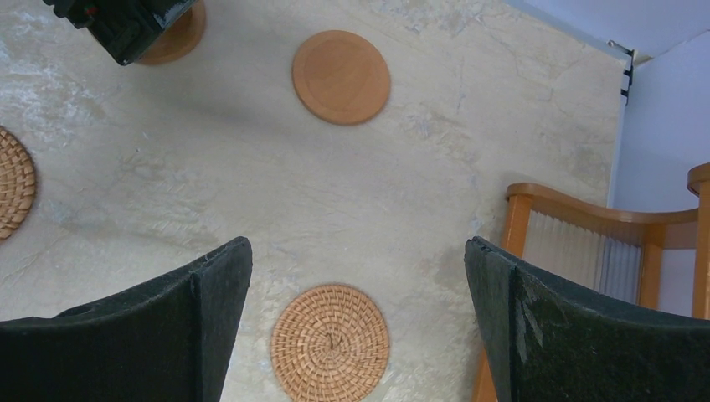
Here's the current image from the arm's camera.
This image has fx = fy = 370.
Q1. Find out if the spot at x=669, y=78 is farther than 0.33m from the camera
Answer yes or no.
A1. yes

Q2. From the camera's point of view, is the spot at x=563, y=286 more than 0.2m away? Answer yes or no.
A2. no

Q3. What distance is the spot at x=342, y=141 from the camera at?
A3. Roughly 0.33m.

Q4. I need to know which is nearer the camera, the spot at x=192, y=114 or the spot at x=650, y=72.
A4. It's the spot at x=192, y=114.

Q5. How far is the spot at x=354, y=260 from me, looking through this camera?
A5. About 0.31m from the camera.

Q6. How far away does the spot at x=339, y=185 sit from the point where this was shot?
A6. I'd say 0.32m.

